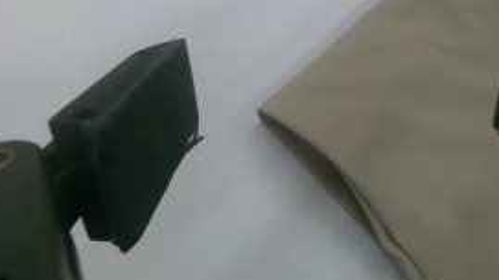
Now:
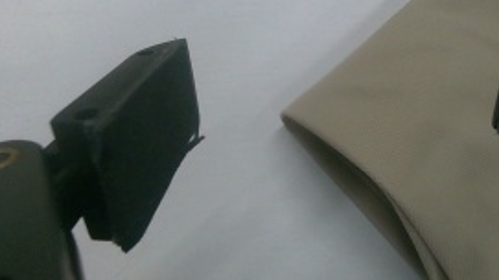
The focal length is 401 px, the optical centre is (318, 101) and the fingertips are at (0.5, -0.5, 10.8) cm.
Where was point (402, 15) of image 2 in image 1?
[360, 24]
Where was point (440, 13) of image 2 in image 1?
[393, 21]
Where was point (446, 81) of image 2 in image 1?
[397, 79]
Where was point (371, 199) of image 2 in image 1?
[343, 189]
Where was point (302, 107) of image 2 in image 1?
[276, 104]
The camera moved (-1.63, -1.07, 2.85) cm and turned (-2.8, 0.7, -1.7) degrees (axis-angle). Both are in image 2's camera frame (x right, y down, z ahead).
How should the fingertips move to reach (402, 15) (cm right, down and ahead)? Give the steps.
Same point in image 1: (360, 24)
Lens distortion: small
Without the rotation = (360, 24) rotated by (2.8, -0.7, 1.7) degrees = (358, 5)
Parallax in x = 358 - 402 = -44 px
Pixels from centre = 358 - 318 = 40 px
Depth = (focal length × move right - pixels from centre × move ahead) / parallax = (401 × (-1.63) - 40 × 2.85) / (-44) = (-653.63 - 114) / (-44) = -767.63 / (-44) = 17.4 cm
Right of the camera = (x - centre x) × depth / focal length = (402 - 318) × 17.4 / 401 = 3.6 cm
Down from the camera = (y - centre y) × depth / focal length = (15 - 101) × 17.4 / 401 = -3.7 cm
Offset = (right, down, depth) - fingertips = (3.6, -3.7, 17.4) - (0.5, -0.5, 10.8) = (3.1, -3.2, 6.6) cm
Would closing now pinch that exact spot? no
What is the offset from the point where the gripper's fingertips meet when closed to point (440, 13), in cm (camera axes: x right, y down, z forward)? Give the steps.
Same point in image 1: (393, 21)
Lens distortion: small
Without the rotation = (393, 21) rotated by (2.8, -0.7, 1.7) degrees = (391, 3)
Parallax in x = 391 - 440 = -49 px
Pixels from centre = 391 - 318 = 73 px
Depth = (focal length × move right - pixels from centre × move ahead) / parallax = (401 × (-1.63) - 73 × 2.85) / (-49) = (-653.63 - 208.05) / (-49) = -861.68 / (-49) = 17.6 cm
Right of the camera = (x - centre x) × depth / focal length = (440 - 318) × 17.6 / 401 = 5.4 cm
Down from the camera = (y - centre y) × depth / focal length = (13 - 101) × 17.6 / 401 = -3.9 cm
Offset = (right, down, depth) - fingertips = (5.4, -3.9, 17.6) - (0.5, -0.5, 10.8) = (4.9, -3.4, 6.8) cm
Would closing now pinch that exact spot? no
